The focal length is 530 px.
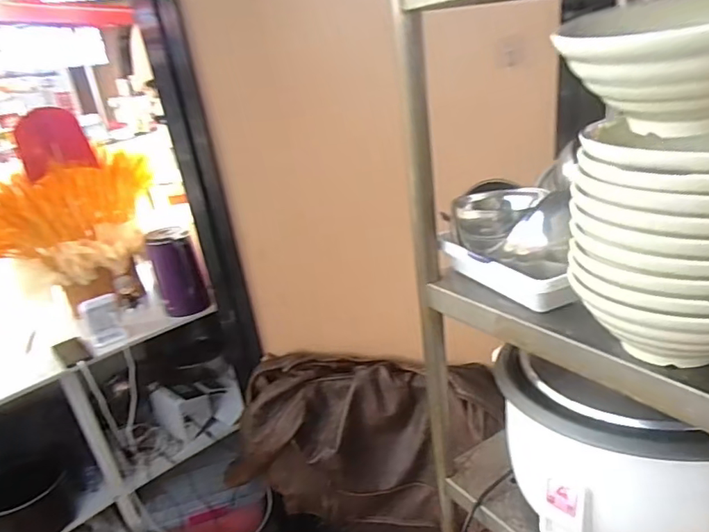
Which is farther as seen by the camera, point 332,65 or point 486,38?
point 332,65

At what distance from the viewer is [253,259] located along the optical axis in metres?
1.443

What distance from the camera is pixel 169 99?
4.095 feet

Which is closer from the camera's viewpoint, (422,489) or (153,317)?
(422,489)

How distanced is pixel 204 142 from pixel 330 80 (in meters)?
0.363

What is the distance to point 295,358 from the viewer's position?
1448mm

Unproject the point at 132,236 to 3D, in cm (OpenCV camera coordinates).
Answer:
(-62.1, -7.3, 153.7)

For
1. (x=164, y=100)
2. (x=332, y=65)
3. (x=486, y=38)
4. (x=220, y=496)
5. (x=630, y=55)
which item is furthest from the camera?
(x=220, y=496)

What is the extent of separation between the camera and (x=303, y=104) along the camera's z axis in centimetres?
141.1

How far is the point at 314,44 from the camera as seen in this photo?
1372 millimetres

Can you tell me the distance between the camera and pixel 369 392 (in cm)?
136.2

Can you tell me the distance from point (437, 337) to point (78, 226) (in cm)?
107.2

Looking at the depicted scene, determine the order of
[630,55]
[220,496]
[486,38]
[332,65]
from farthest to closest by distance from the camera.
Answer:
[220,496], [332,65], [486,38], [630,55]

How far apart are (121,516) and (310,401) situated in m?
0.699

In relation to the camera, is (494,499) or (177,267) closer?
(494,499)

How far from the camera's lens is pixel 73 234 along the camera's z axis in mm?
1430

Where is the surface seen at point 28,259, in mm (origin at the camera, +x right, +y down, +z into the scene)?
(-834, -8, 1403)

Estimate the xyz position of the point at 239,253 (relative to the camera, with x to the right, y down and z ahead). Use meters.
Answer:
(-0.298, -0.025, 1.415)

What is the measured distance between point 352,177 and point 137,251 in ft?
2.129

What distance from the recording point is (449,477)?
3.085 ft

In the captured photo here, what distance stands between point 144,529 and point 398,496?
2.594 ft

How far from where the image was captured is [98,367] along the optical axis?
1336 mm

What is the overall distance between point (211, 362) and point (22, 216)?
0.732 meters
